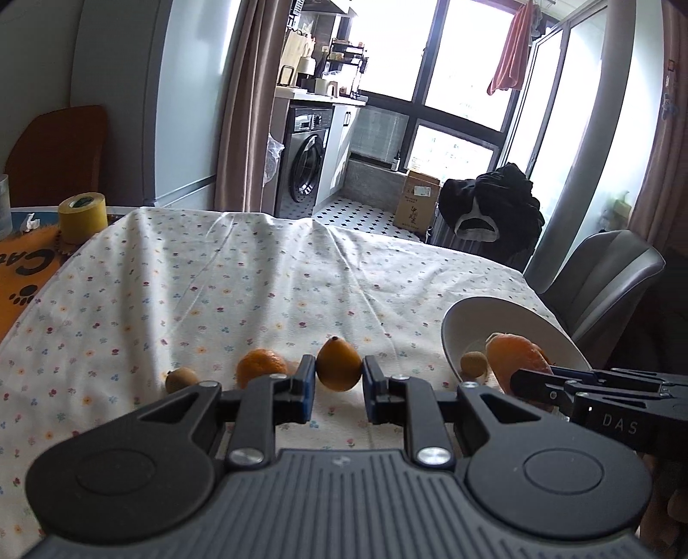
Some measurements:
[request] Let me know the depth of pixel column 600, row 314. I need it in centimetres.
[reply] 71.9 cm.
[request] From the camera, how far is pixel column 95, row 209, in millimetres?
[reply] 339 mm.
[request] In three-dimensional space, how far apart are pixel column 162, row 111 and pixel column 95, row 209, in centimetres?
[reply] 54.6 cm.
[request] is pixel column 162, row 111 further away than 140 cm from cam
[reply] No.
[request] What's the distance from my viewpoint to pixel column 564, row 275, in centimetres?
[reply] 106.0 cm.
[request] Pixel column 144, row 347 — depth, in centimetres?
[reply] 23.1 cm.
